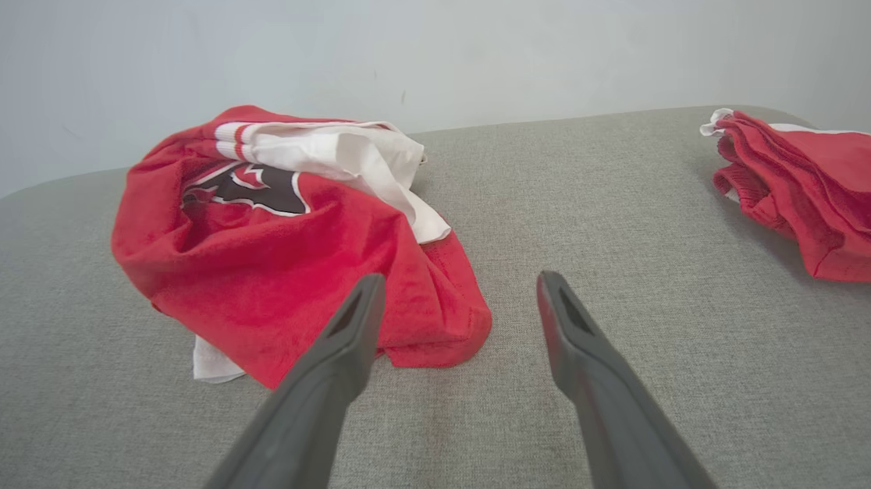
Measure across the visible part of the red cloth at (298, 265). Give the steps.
Physical span ≈ 10.1 cm
Edges: (225, 353), (361, 192)
Apparent span = sqrt((361 - 225)^2 + (353 - 192)^2) = 211 px
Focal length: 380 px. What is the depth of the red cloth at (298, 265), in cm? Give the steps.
Distance = focal length * physical span / apparent span = 380 * 10.1 / 211 = 18.2 cm
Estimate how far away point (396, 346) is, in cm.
19.0
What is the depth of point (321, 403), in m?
0.071
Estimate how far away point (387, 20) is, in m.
0.503
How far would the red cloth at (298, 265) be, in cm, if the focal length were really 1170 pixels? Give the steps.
Distance = focal length * physical span / apparent span = 1170 * 10.1 / 211 = 56.0 cm
